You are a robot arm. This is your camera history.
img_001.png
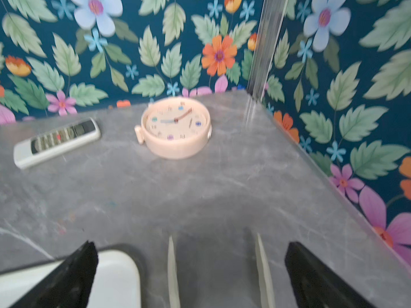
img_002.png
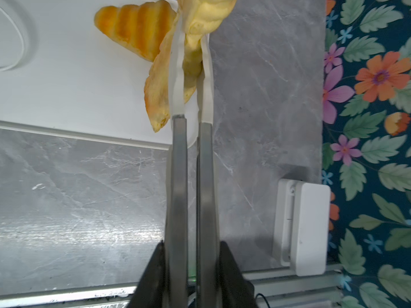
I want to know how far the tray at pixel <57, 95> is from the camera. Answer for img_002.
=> 240 millimetres
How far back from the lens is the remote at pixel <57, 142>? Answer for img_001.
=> 316 millimetres
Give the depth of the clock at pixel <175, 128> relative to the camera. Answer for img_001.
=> 331 millimetres
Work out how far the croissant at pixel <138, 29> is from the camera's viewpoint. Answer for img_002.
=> 241 millimetres
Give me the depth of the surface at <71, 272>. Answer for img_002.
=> 255 millimetres
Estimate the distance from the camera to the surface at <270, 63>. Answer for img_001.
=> 469 millimetres
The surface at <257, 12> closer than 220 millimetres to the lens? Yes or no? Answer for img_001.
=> no
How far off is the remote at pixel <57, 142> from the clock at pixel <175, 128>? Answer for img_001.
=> 207 millimetres
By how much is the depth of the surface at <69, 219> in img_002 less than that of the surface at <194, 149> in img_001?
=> 75 millimetres
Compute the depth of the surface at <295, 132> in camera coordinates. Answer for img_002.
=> 402 millimetres
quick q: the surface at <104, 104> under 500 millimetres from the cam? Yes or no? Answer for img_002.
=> yes
